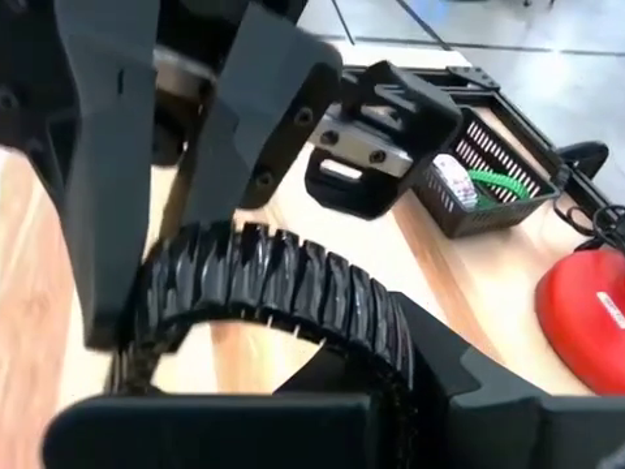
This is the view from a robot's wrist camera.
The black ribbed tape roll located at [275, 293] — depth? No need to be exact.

~0.06 m.

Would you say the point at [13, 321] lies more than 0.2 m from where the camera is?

Yes.

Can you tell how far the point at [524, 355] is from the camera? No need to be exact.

~0.31 m.

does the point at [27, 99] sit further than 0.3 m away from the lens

No.

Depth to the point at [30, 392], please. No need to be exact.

~0.26 m.

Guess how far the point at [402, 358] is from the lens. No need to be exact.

~0.07 m.

